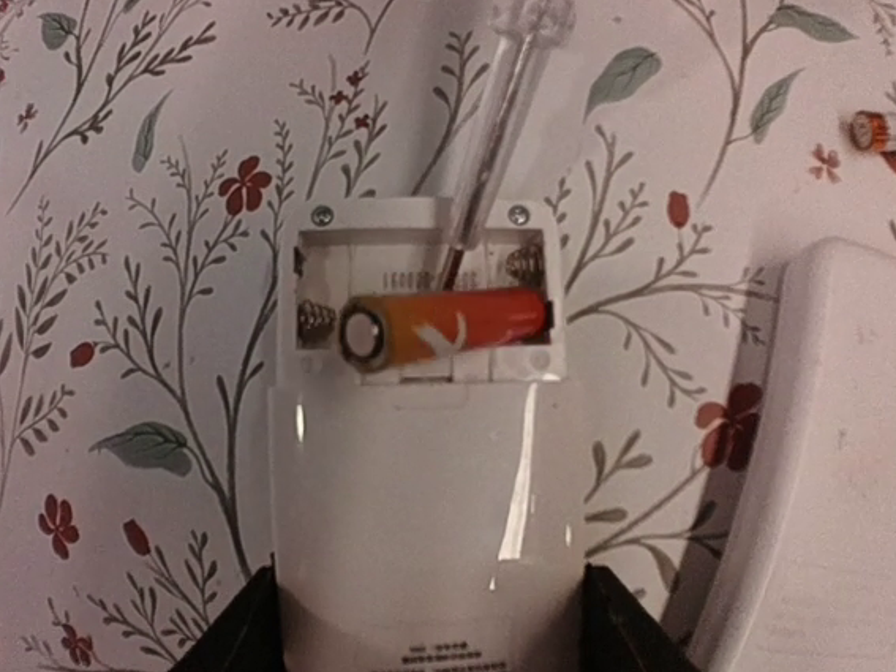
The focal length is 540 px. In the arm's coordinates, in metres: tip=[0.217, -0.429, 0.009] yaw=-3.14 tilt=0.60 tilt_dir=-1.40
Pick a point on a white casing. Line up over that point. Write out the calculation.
White casing: pixel (427, 487)
Where the gripper would land: (434, 594)
Gap right in the picture: about 0.000 m
Gap up in the picture: about 0.023 m
Picture right, in the arm's axes = (cos(yaw), sin(yaw)) = (cos(-3.14), sin(-3.14)) = (-1.000, -0.002)
Picture up, in the arm's axes = (-sin(yaw), cos(yaw)) = (0.002, -1.000)
Move = gap right * picture right + gap up * picture up = 0.000 * (-1.000, -0.002) + 0.023 * (0.002, -1.000) = (0.000, -0.023) m
Target = tip + move = (0.217, -0.429) + (0.000, -0.023) = (0.217, -0.452) m
Distance to move = sqrt(0.000^2 + (-0.023)^2) = 0.023 m
Already lined up (within 0.02 m)? 0.023 >= 0.02, so no
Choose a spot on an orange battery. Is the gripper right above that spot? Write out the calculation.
Orange battery: pixel (389, 329)
Where the gripper would land: (434, 594)
Gap right in the picture: about -0.005 m
Gap up in the picture: about 0.049 m
Picture right, in the arm's axes = (cos(yaw), sin(yaw)) = (cos(-3.14), sin(-3.14)) = (-1.000, -0.002)
Picture up, in the arm's axes = (-sin(yaw), cos(yaw)) = (0.002, -1.000)
Move = gap right * picture right + gap up * picture up = -0.005 * (-1.000, -0.002) + 0.049 * (0.002, -1.000) = (0.005, -0.049) m
Target = tip + move = (0.217, -0.429) + (0.005, -0.049) = (0.222, -0.478) m
Distance to move = sqrt(0.005^2 + (-0.049)^2) = 0.049 m
Lined up (within 0.02 m)? 0.049 >= 0.02, so no
